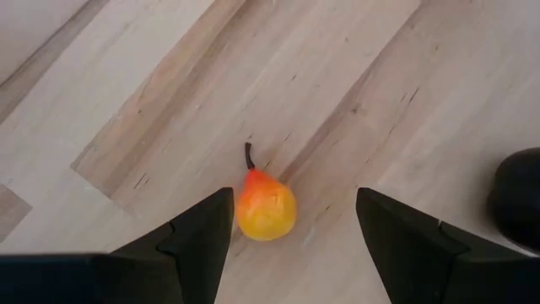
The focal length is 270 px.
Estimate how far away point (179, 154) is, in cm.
15.3
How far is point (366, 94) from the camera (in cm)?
15.9
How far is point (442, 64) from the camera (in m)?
0.161
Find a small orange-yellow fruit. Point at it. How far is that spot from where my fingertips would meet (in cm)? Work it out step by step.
Where the fingertips would meet: pixel (297, 202), depth ≈ 11.0 cm
Small orange-yellow fruit: pixel (266, 207), depth ≈ 12.8 cm
Ahead = object depth - fingertip depth = 12.8 - 11.0 = 1.8 cm
Right of the fingertips ≈ -1.3 cm
Down from the fingertips ≈ 0.5 cm
Total distance = √(ahead² + right² + down²) = √(1.8² + (-1.3)² + 0.5²) = 2.3 cm
